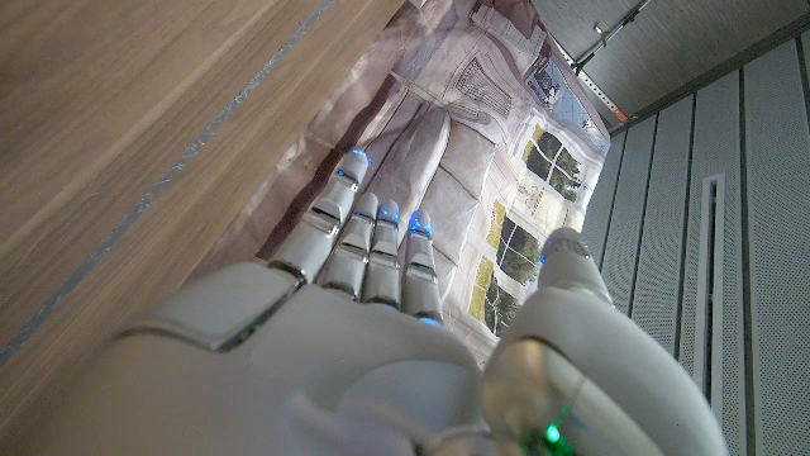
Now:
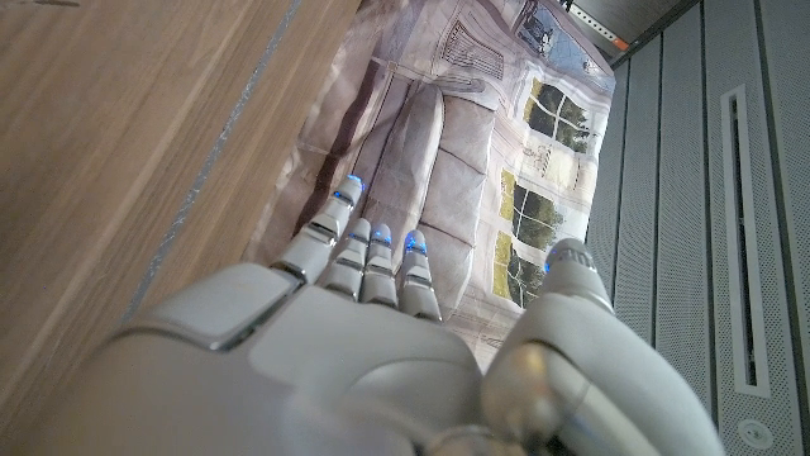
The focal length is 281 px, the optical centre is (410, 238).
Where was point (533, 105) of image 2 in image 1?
[532, 148]
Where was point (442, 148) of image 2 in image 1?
[441, 167]
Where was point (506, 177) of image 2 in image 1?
[498, 208]
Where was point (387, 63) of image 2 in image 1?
[404, 80]
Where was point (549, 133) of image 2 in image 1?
[544, 177]
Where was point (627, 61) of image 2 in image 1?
[624, 132]
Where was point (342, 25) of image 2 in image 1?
[368, 36]
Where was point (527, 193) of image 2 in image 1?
[515, 227]
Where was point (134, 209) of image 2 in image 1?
[140, 139]
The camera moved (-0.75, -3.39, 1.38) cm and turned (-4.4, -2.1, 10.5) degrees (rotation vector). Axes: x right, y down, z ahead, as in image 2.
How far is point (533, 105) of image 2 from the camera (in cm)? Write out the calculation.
Match in image 1: (532, 148)
Lens distortion: small, but non-square pixels can throw off triangulation
Estimated depth ≈ 88.5 cm
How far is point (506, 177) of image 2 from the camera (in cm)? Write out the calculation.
Match in image 1: (498, 208)
Lens distortion: small
With the camera's turn undone = (498, 208) rotated by (4.4, 2.1, -10.5) degrees = (502, 169)
Disparity in y = 169 - 177 = -8 px, too small to triangulate
Estimated depth ≈ 77.9 cm
